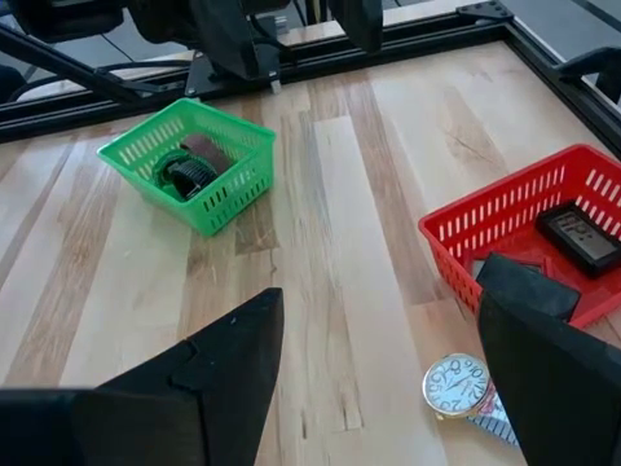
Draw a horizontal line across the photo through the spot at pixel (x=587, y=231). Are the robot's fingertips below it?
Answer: Yes.
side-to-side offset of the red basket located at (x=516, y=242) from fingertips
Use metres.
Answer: Maybe 0.13m right.
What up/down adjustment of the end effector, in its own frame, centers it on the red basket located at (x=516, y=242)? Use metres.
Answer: It's 0.07m down.
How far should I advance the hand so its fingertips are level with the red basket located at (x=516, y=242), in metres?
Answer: Roughly 0.21m ahead of the tips.
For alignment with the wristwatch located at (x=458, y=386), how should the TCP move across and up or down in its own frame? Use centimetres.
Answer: Shift 6cm right and 11cm down.
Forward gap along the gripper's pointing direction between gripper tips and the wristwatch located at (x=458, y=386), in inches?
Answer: Close to 4in.
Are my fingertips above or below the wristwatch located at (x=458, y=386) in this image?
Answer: In the image, the fingertips are above the wristwatch located at (x=458, y=386).
